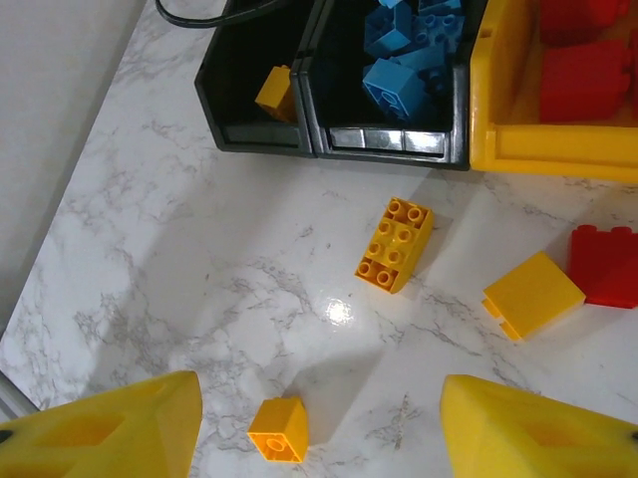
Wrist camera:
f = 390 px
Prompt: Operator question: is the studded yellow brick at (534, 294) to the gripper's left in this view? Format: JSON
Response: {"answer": false}

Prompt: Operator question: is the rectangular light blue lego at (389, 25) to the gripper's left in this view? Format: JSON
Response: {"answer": false}

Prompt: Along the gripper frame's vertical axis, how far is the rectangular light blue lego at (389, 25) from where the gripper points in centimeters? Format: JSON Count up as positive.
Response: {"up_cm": 9.9}

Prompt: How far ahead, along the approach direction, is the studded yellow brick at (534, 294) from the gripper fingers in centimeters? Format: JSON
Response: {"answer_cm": 10.8}

